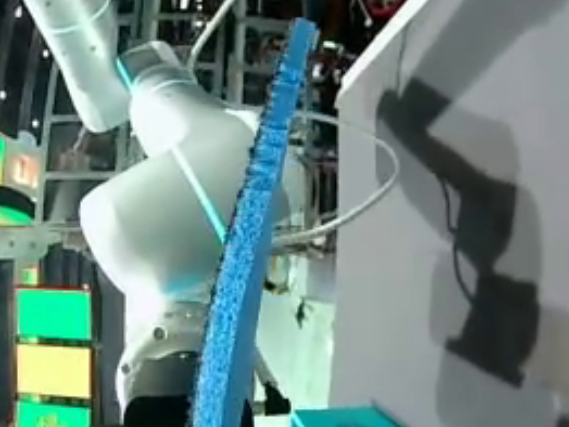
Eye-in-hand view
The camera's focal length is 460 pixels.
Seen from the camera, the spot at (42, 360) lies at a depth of 590.9 centimeters.
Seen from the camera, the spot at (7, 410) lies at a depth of 562.5 centimeters.
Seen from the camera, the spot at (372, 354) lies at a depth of 72.6 centimeters.
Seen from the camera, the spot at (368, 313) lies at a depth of 76.6 centimeters.
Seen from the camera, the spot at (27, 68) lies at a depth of 618.6 centimeters.
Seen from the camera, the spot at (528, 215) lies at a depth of 38.5 centimeters.
